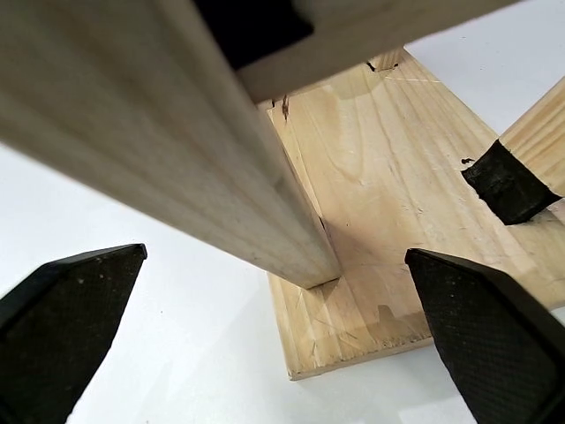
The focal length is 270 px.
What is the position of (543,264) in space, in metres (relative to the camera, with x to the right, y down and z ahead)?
(0.115, 0.014, 0.117)

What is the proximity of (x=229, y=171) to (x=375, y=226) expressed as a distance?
0.323ft

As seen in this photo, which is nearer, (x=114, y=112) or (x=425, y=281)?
(x=114, y=112)

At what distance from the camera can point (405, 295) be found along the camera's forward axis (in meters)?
0.112

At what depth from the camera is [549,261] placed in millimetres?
118

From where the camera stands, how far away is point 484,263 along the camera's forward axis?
0.375ft

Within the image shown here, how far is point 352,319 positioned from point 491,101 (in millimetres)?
192

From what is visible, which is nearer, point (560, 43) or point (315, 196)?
point (315, 196)

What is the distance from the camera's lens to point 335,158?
6.34 inches

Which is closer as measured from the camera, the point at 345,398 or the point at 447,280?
the point at 447,280

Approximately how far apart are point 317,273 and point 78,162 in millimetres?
95

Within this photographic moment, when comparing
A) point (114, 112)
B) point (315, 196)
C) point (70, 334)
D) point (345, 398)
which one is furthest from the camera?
point (315, 196)

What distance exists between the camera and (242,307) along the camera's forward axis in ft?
0.471

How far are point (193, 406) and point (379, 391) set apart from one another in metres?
0.083

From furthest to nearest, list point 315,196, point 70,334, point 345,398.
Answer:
point 315,196 > point 345,398 > point 70,334

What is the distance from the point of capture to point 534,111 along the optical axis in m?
0.123

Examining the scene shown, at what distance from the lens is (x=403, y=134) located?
162 millimetres

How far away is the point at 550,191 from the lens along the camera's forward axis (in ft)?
0.398

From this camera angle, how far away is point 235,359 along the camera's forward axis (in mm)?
131

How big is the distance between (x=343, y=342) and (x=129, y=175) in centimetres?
10.9

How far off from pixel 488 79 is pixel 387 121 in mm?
106

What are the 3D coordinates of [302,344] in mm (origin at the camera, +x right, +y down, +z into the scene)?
(9, 52, 123)

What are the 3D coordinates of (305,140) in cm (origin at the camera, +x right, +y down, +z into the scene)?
(1.6, -6.1, 17.9)
